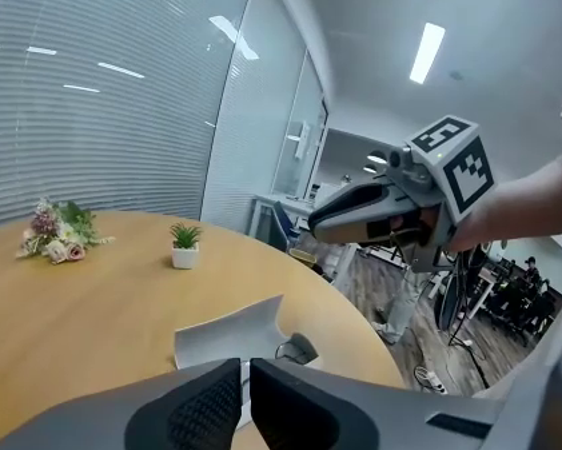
Query: Checking: how far is pixel (254, 315) from my camera right now? [inches]
Result: 9.9 inches
Query: pixel (88, 229) further than 30 inches from cam
Yes or no?
Result: no
Query: Please identify which of pixel (155, 183) and pixel (315, 223) is nearest the camera.
Result: pixel (315, 223)
Query: What's the z-distance of pixel (325, 190) from the camera? [inches]
Result: 79.4 inches
Query: Please tell me the depth of pixel (301, 286) as seen from the camera. [inches]
Result: 18.2 inches
Query: Distance, pixel (325, 190) to pixel (155, 183)? [inches]
Result: 61.0 inches
Query: the depth at pixel (187, 271)? [inches]
Result: 14.6 inches
Query: what is distance between pixel (187, 271) and pixel (88, 229)
[inches]
Result: 10.4 inches
